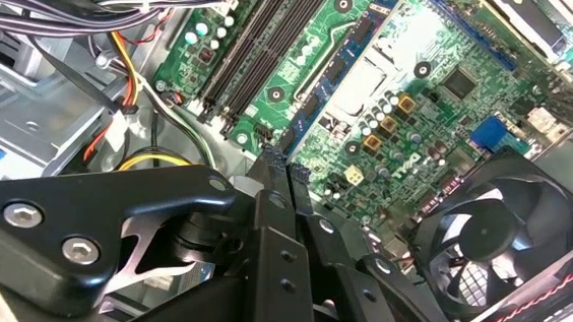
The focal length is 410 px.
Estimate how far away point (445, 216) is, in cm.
28.1
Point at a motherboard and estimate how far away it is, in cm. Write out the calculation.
Location: (388, 74)
Edge pixels: (171, 100), (565, 100)
Span in the image = 565 − 171 = 394 px
True span ≈ 26.3 cm
Depth = focal length × true span / span in the image = 410 × 26.3 / 394 = 27.4 cm
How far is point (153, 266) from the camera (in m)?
0.103
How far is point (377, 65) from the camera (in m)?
0.279
